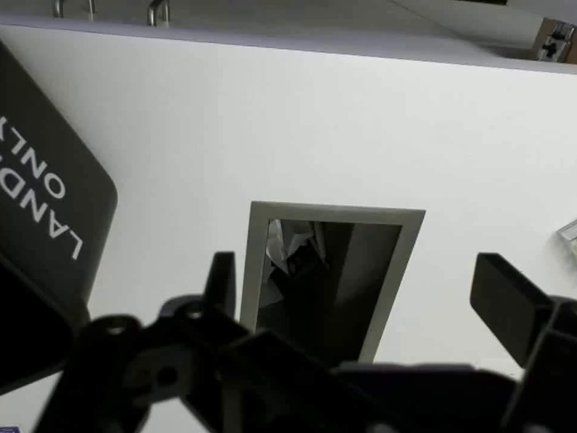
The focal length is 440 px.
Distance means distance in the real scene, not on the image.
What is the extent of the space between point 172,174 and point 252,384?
1.001 feet

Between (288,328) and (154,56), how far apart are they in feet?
1.02

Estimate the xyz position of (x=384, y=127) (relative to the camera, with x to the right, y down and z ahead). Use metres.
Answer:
(0.079, -0.073, 0.369)

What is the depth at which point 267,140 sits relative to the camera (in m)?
0.36

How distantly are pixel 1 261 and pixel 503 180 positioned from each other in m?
0.39

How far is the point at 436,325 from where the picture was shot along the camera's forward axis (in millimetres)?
513

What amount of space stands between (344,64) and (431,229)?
18.7 cm

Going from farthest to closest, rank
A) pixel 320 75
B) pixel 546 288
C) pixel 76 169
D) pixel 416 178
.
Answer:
1. pixel 546 288
2. pixel 416 178
3. pixel 320 75
4. pixel 76 169

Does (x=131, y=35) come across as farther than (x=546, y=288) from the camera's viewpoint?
No

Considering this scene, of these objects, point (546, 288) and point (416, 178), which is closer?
point (416, 178)

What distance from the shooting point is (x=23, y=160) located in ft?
0.80

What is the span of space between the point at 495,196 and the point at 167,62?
0.31m

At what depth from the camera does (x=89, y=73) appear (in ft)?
1.04

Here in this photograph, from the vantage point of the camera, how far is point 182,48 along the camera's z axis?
315 millimetres

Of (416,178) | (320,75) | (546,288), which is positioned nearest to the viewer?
(320,75)

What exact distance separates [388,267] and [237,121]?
0.713 feet

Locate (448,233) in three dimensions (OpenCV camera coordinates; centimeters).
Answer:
(15.5, 1.7, 43.8)

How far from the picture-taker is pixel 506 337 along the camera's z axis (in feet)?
0.46

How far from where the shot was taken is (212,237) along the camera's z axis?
41.1 centimetres

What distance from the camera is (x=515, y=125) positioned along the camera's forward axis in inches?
15.00

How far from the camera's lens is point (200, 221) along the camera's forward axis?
39.9 cm

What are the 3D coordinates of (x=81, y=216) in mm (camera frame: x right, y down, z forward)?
(-133, 0, 278)

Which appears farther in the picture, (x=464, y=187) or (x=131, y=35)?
(x=464, y=187)
